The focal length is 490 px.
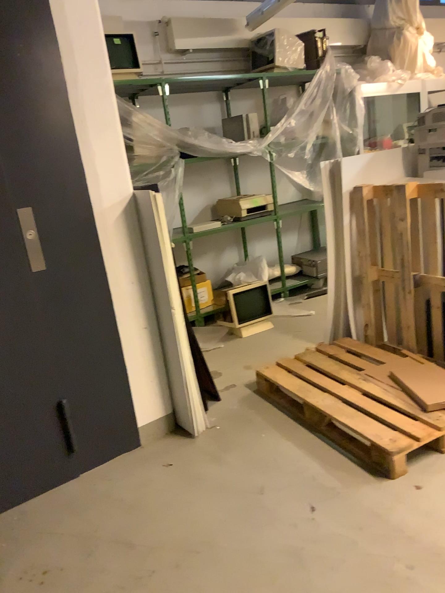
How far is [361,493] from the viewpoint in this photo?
7.11 ft

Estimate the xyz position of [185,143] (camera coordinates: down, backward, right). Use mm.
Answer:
(-1235, -4156, -304)

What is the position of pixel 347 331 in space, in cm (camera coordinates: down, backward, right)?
(30, -362, 93)

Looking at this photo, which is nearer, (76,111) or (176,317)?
(76,111)

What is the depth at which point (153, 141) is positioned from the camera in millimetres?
4023

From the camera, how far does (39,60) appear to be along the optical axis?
2236mm

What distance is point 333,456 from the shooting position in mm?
2445

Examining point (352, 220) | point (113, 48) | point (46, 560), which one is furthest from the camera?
point (113, 48)

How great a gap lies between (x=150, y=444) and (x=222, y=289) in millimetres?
2095

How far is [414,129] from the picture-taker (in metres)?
3.39

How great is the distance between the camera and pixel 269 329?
4.41 meters

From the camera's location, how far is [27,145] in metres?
2.25

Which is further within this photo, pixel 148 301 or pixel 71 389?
pixel 148 301

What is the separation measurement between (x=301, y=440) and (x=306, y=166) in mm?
3135

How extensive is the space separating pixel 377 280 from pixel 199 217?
2003mm

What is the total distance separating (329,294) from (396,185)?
2.88 ft

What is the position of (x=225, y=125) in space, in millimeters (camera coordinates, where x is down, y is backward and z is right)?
(-1566, -4676, 32)

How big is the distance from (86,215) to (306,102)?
3.14 m

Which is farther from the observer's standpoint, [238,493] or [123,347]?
[123,347]

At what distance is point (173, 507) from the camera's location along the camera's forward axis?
2.28 m

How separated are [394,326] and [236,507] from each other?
1733mm

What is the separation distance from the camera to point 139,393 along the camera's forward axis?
278cm

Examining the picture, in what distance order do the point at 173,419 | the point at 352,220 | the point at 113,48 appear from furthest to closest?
the point at 113,48
the point at 352,220
the point at 173,419
